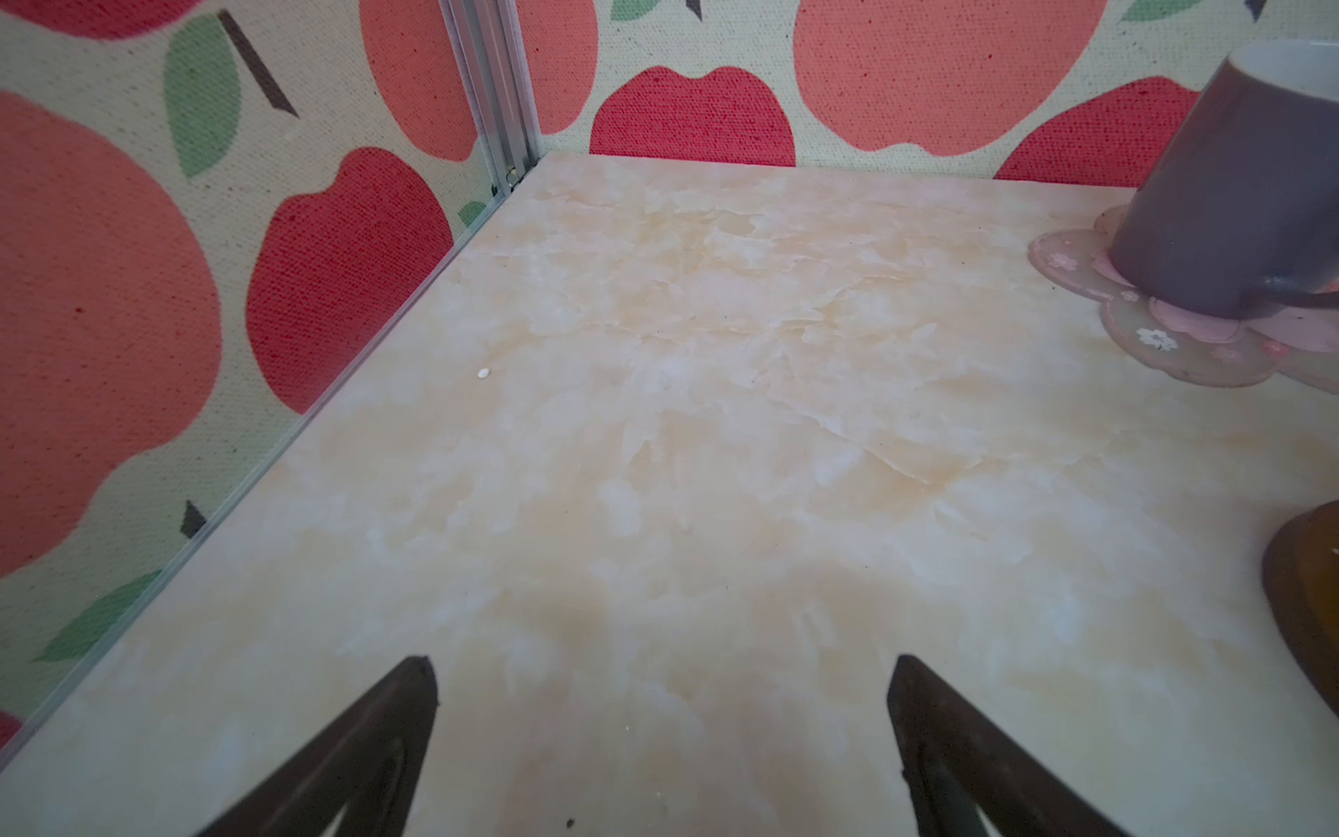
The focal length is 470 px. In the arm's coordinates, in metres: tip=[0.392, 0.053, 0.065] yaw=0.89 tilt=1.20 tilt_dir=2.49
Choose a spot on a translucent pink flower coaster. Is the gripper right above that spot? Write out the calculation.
Translucent pink flower coaster: pixel (1206, 350)
Where the gripper would land: (668, 737)
Gap right in the picture ≈ 0.258 m
Gap up in the picture ≈ 0.139 m
Picture right, in the arm's axes = (cos(yaw), sin(yaw)) = (cos(0.89), sin(0.89)) = (0.629, 0.777)
Picture up, in the arm's axes = (-sin(yaw), cos(yaw)) = (-0.777, 0.629)
Move = gap right × picture right + gap up × picture up = 0.258 × (0.629, 0.777) + 0.139 × (-0.777, 0.629) = (0.054, 0.288) m
Goal = tip + move = (0.392, 0.053) + (0.054, 0.288) = (0.446, 0.341) m
Distance to move = √(0.054² + 0.288²) = 0.293 m
Lined up (within 0.02 m)? 0.293 ≥ 0.02, so no
